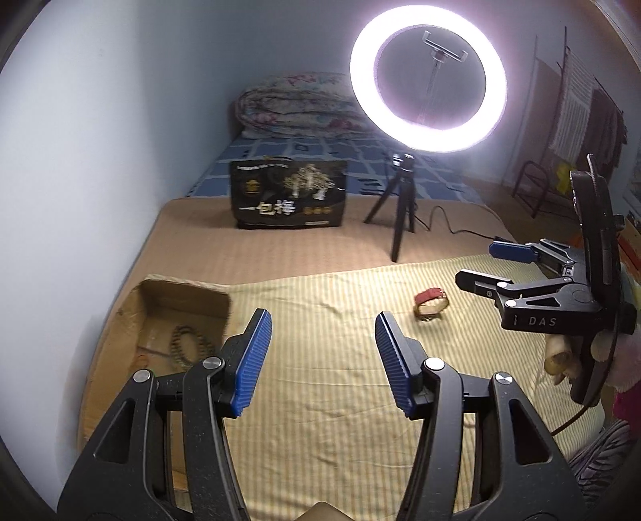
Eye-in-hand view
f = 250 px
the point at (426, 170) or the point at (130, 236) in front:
the point at (130, 236)
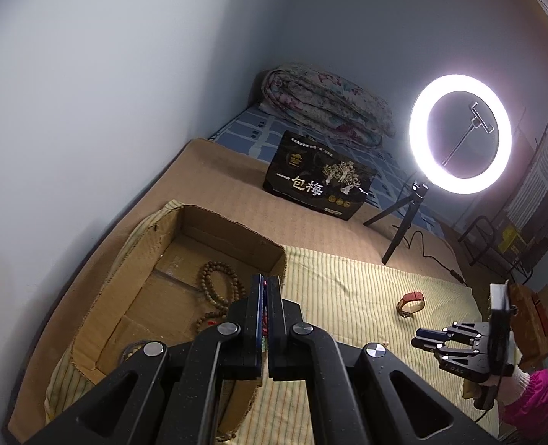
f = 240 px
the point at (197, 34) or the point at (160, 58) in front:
the point at (160, 58)
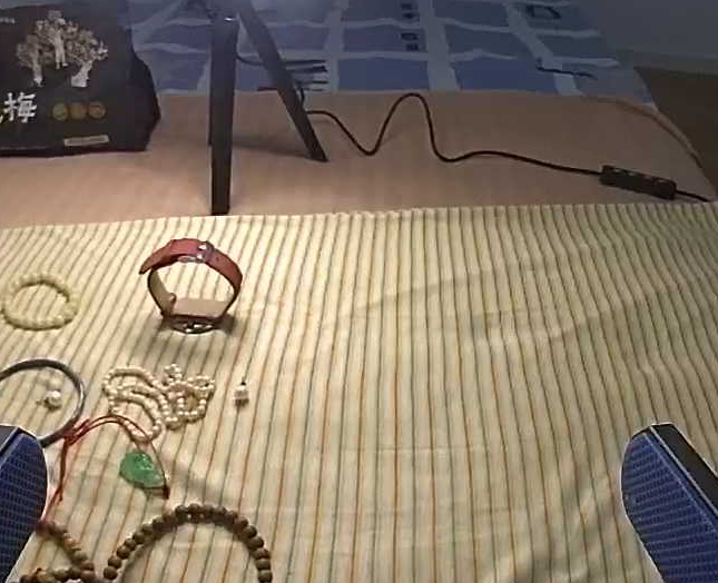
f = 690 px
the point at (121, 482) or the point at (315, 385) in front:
the point at (121, 482)
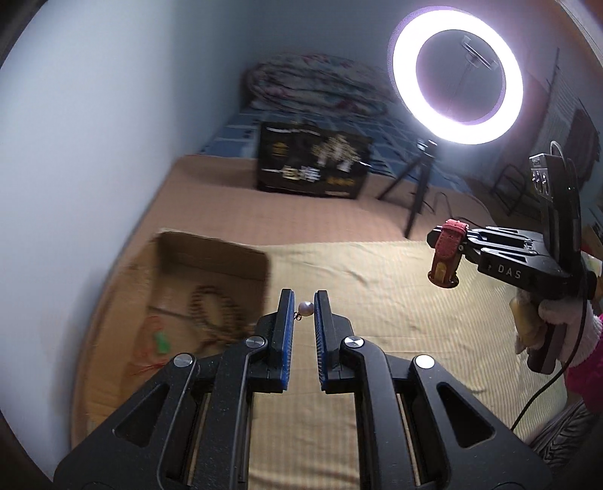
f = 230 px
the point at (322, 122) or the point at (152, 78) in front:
the point at (152, 78)
